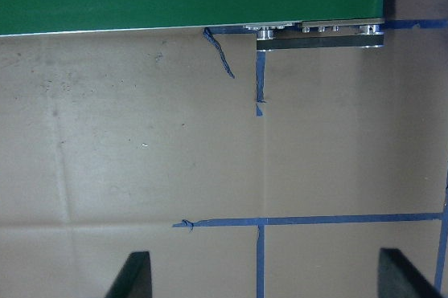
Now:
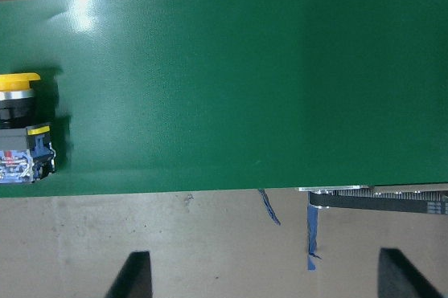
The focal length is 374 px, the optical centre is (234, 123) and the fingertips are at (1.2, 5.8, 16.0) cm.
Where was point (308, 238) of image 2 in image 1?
[256, 89]
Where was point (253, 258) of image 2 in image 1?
[212, 106]
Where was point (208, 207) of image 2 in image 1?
[175, 63]
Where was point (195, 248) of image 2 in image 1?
[164, 99]
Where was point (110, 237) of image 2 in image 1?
[92, 91]
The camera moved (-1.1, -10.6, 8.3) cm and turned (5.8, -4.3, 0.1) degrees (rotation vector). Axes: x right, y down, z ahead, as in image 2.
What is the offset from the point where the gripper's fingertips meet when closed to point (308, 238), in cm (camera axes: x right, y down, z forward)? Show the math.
In image 1: (256, 89)
Lens distortion: small
Corrected for the turn = (256, 89) rotated by (-5.8, 4.3, -0.1) degrees = (284, 127)
Parallax in y = 127 - 238 = -111 px
Pixels from centre = 127 - 123 = 4 px
Depth = (focal length * move down - pixels from centre * move ahead) / parallax = (374 * (-10.6) - 4 * 8.3) / (-111) = (-3964.4 - 33.2) / (-111) = -3997.6 / (-111) = 36.0 cm
Right of the camera = (x - centre x) * depth / focal length = (308 - 234) * 36.0 / 374 = 7.1 cm
Down from the camera = (y - centre y) * depth / focal length = (238 - 123) * 36.0 / 374 = 11.1 cm
Offset = (right, down, depth) - fingertips = (7.1, 11.1, 36.0) - (1.2, 5.8, 16.0) = (5.9, 5.3, 20.0) cm
If I closed now, would that point be between the fingertips? no
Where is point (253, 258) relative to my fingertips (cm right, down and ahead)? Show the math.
In image 1: (212, 106)
Lens distortion: small
Corrected for the turn = (212, 106) rotated by (-5.8, 4.3, -0.1) degrees = (240, 144)
Parallax in y = 144 - 258 = -114 px
Pixels from centre = 144 - 123 = 21 px
Depth = (focal length * move down - pixels from centre * move ahead) / parallax = (374 * (-10.6) - 21 * 8.3) / (-114) = (-3964.4 - 174.3) / (-114) = -4138.7 / (-114) = 36.3 cm
Right of the camera = (x - centre x) * depth / focal length = (253 - 234) * 36.3 / 374 = 1.8 cm
Down from the camera = (y - centre y) * depth / focal length = (258 - 123) * 36.3 / 374 = 13.1 cm
Offset = (right, down, depth) - fingertips = (1.8, 13.1, 36.3) - (1.2, 5.8, 16.0) = (0.6, 7.3, 20.3) cm
If I closed now, would that point be between the fingertips? no
